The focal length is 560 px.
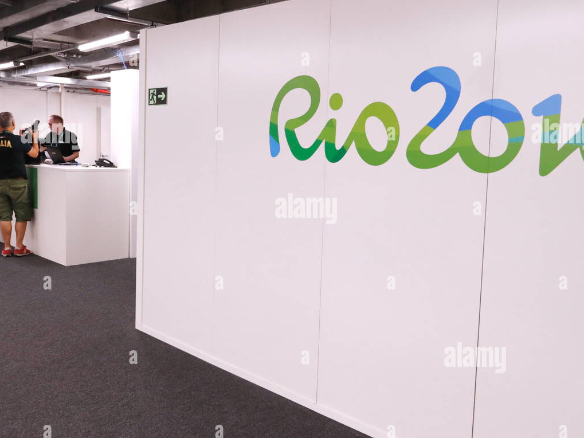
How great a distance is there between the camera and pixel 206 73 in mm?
3752

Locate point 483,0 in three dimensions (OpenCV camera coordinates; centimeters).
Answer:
(81, -92, 239)

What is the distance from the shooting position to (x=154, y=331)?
170 inches

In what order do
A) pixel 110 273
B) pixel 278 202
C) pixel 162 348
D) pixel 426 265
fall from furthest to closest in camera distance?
pixel 110 273 > pixel 162 348 > pixel 278 202 > pixel 426 265

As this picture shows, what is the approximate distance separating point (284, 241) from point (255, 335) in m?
0.67

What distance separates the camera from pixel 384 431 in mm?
2827

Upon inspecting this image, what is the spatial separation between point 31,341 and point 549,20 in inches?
151

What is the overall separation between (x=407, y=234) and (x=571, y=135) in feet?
2.78

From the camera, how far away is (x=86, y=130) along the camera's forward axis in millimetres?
14853

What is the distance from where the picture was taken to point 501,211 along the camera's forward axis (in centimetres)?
237

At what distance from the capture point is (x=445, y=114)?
2536 mm

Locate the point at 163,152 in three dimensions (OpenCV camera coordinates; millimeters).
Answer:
(-940, -486, 4162)

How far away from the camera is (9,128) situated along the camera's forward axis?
6.63m

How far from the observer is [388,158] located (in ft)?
9.08

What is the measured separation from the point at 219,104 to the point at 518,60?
195cm

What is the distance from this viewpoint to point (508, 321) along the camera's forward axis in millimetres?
2362

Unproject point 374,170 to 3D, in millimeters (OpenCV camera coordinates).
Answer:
(414, -242, 2827)

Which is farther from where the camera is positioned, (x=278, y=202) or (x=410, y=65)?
(x=278, y=202)

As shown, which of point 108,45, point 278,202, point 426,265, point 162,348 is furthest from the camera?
point 108,45

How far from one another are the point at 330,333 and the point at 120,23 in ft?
27.3

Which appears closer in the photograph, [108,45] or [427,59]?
[427,59]

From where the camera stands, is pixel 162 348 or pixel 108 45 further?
pixel 108 45

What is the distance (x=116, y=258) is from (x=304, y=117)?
14.5ft
